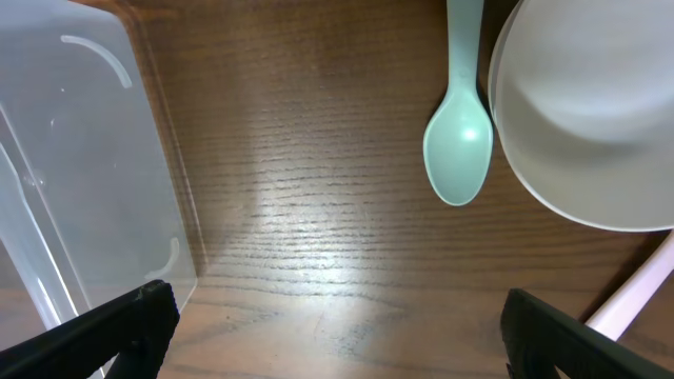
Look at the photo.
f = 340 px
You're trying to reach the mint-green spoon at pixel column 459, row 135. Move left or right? Right, as far as I can tell.
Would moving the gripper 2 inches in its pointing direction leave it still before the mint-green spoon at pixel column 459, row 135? yes
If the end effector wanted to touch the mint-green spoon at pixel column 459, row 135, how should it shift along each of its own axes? The gripper should go 2.4 inches to the right, 1.0 inches up and 3.5 inches forward.
